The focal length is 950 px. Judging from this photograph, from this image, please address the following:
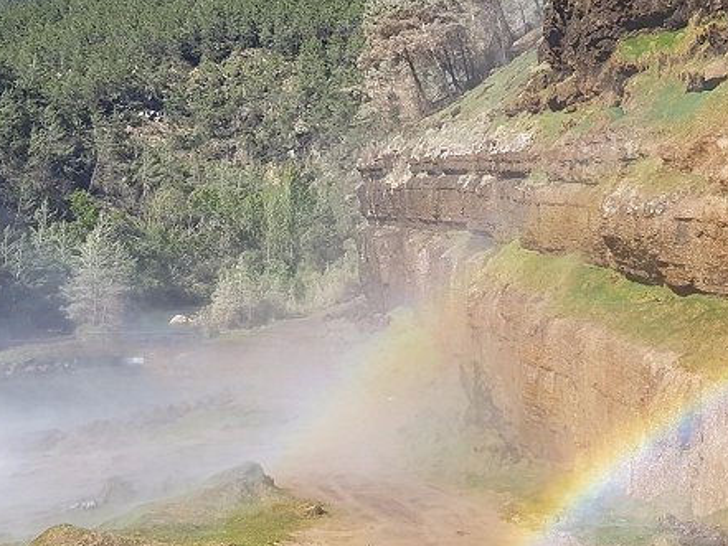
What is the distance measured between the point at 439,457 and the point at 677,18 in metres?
16.3

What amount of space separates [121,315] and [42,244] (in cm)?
873

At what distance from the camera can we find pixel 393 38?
6201 centimetres

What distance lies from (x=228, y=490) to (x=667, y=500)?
12.9m

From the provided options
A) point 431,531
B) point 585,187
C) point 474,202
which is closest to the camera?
point 431,531

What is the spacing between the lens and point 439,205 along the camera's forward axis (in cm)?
4457

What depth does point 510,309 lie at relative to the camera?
30.8 meters

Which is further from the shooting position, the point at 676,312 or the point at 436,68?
the point at 436,68

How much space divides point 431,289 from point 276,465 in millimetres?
12079

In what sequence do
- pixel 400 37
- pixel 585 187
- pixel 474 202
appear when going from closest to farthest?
pixel 585 187 → pixel 474 202 → pixel 400 37

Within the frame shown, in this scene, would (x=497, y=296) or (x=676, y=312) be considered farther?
(x=497, y=296)

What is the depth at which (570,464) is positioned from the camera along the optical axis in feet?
86.5

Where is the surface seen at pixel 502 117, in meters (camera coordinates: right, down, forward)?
(5.97, -6.69, 41.50)

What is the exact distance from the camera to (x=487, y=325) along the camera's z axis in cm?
3265

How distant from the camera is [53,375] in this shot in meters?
60.9

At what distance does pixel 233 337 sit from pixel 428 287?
93.7 ft

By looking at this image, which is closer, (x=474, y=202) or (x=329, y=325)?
(x=474, y=202)

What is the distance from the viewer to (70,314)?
75.8m

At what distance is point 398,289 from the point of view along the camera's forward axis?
167 ft

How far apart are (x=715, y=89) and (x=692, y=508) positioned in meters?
11.4

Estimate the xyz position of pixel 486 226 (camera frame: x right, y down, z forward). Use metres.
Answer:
(4.96, -1.87, 38.96)

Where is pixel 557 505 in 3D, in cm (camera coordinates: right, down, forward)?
(498, 601, 2453)

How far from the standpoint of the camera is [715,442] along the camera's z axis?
19.7 meters
